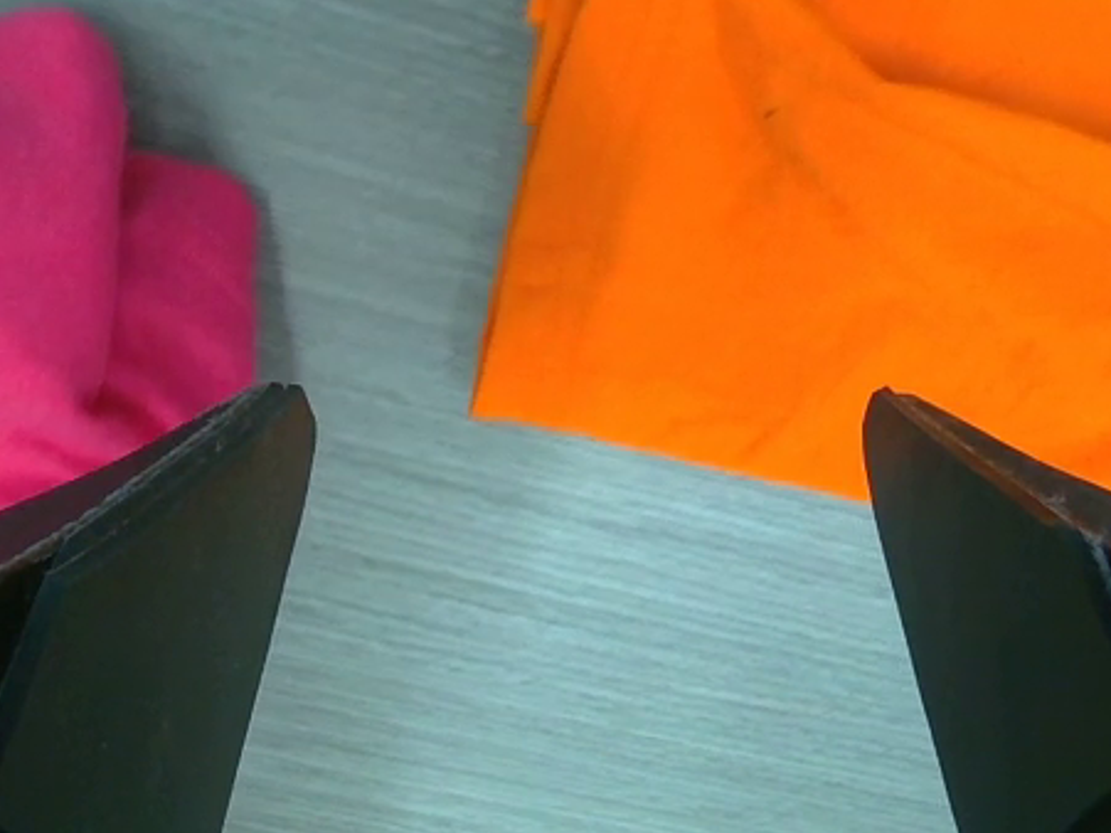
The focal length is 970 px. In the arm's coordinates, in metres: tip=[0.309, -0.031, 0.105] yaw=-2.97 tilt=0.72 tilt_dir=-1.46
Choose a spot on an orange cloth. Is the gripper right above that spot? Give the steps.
Orange cloth: pixel (1107, 240)
Where the gripper would land: (574, 317)
Gap right in the picture: about 0.122 m
Gap up in the picture: about 0.017 m
Picture right, in the arm's axes = (cos(yaw), sin(yaw)) = (cos(-2.97), sin(-2.97)) = (-0.985, -0.171)
Picture up, in the arm's axes = (-sin(yaw), cos(yaw)) = (0.171, -0.985)
Move = gap right * picture right + gap up * picture up = 0.122 * (-0.985, -0.171) + 0.017 * (0.171, -0.985) = (-0.117, -0.038) m
Target = tip + move = (0.309, -0.031) + (-0.117, -0.038) = (0.192, -0.069) m
Distance to move = sqrt((-0.117)^2 + (-0.038)^2) = 0.123 m
Lined up (within 0.02 m)? 0.123 >= 0.02, so no
